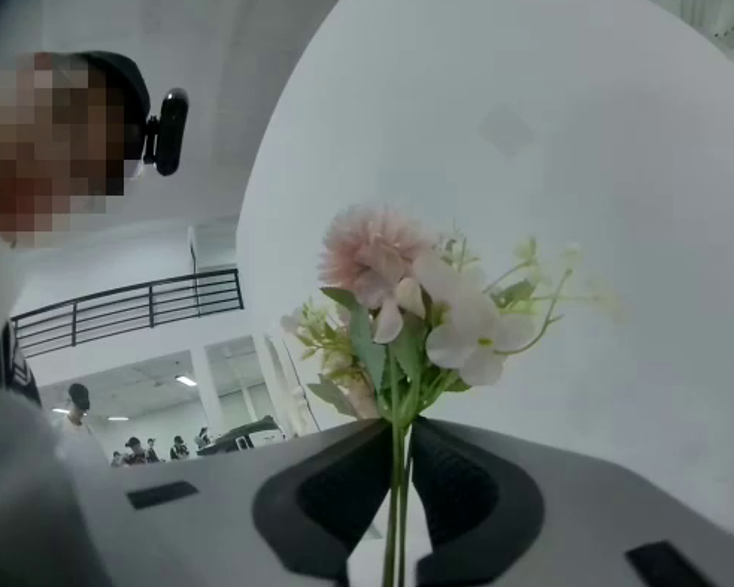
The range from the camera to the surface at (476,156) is 0.22 m.
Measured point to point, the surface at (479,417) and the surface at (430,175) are 0.35 m apart.
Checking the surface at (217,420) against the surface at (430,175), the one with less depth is the surface at (430,175).
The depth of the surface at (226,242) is 5.57 m.
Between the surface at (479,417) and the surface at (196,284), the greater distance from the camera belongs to the surface at (196,284).
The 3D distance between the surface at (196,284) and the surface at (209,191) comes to 2.13 m.
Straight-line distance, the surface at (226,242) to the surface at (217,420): 4.45 m.
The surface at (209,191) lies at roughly 4.45 m from the camera.
